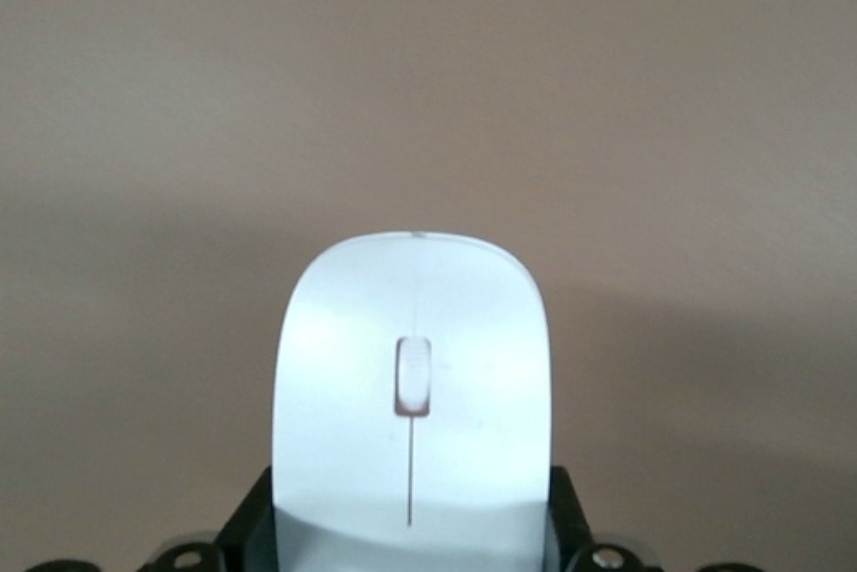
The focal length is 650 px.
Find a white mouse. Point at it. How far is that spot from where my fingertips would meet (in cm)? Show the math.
Where the fingertips would meet: at (414, 520), depth ≈ 16.4 cm
White mouse: at (411, 389), depth ≈ 12.7 cm
Forward = object depth - fingertip depth = 12.7 - 16.4 = -3.7 cm
Right of the fingertips ≈ 0.2 cm
Down from the fingertips ≈ -4.0 cm
Distance = √(forward² + right² + down²) = √((-3.7)² + 0.2² + (-4.0)²) = 5.5 cm
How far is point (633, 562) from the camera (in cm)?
11.4
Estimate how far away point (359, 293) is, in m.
0.127
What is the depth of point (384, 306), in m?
0.127
